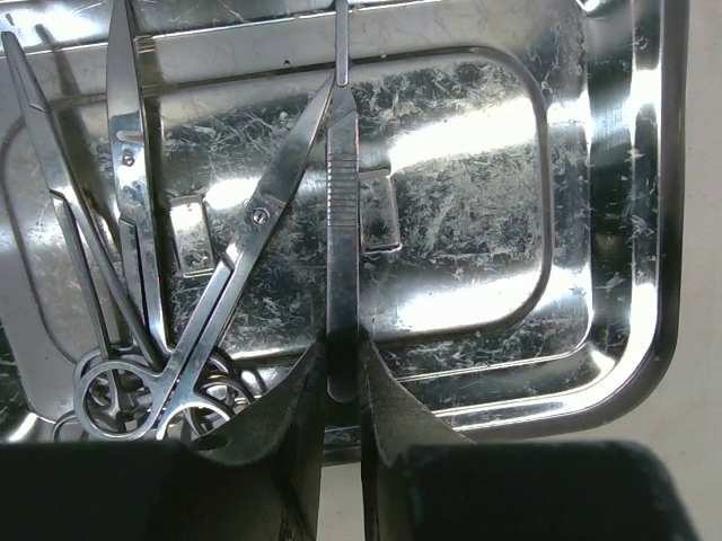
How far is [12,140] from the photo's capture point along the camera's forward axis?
13.3 centimetres

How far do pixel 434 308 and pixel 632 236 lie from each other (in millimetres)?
69

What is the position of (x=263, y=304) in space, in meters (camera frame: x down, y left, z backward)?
(0.010, 0.035, -0.146)

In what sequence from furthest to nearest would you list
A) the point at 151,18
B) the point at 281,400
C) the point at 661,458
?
the point at 151,18
the point at 281,400
the point at 661,458

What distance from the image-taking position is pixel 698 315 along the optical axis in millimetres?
153

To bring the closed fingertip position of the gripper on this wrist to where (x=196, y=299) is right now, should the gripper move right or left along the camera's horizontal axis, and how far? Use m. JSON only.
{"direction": "left", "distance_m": 0.048}

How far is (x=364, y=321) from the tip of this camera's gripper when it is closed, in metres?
0.011

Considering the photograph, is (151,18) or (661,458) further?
(151,18)

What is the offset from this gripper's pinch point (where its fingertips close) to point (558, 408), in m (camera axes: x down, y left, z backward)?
(0.024, -0.076, -0.008)

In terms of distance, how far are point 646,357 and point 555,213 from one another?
6.0 cm

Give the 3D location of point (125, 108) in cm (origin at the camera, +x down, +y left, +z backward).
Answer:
(-5.0, 7.3, -13.1)

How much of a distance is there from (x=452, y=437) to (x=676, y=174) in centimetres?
11.8

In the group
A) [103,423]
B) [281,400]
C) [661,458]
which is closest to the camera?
[661,458]

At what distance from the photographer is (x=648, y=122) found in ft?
0.441

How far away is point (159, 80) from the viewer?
130mm

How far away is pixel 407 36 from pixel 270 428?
11.5 cm

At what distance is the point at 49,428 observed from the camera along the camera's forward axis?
0.152 metres

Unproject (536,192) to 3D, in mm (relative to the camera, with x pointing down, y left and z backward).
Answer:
(-26, -54, -141)

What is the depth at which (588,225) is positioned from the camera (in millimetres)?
145

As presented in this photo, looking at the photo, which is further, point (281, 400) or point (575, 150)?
point (575, 150)

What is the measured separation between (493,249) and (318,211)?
0.192 feet

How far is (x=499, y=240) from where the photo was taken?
0.473 ft

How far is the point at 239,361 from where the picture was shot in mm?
149

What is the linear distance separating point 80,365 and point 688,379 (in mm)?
214

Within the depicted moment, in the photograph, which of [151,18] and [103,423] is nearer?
[151,18]

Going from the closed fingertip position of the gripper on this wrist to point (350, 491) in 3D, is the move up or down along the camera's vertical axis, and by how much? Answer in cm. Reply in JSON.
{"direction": "down", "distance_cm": 5.7}

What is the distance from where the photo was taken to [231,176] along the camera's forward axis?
0.449ft
